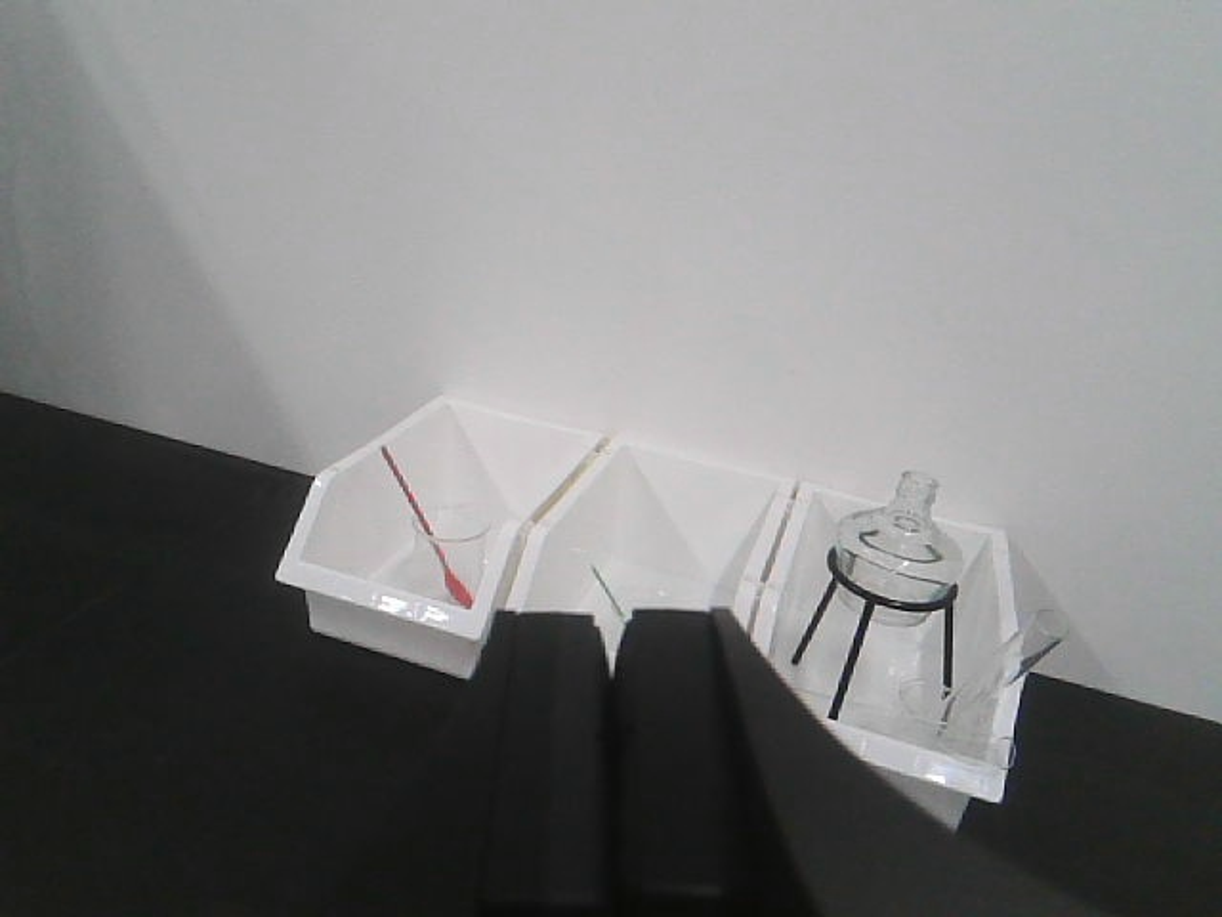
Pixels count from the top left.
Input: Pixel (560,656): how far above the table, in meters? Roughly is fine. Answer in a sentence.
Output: Measured up from the table, pixel (560,656) is at 0.35 m.
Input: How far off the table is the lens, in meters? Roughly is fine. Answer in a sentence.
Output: The camera is 0.41 m above the table.
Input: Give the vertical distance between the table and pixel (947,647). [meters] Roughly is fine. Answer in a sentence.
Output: Measured up from the table, pixel (947,647) is at 0.08 m.
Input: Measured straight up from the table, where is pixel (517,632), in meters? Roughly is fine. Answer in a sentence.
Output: Pixel (517,632) is 0.35 m above the table.
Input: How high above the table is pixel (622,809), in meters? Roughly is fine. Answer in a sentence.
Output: Pixel (622,809) is 0.35 m above the table.
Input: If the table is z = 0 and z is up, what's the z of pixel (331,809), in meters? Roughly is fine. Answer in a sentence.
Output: Relative to the table, the height of pixel (331,809) is 0.00 m.
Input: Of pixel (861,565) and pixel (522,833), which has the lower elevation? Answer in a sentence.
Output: Of pixel (861,565) and pixel (522,833), pixel (861,565) is lower.
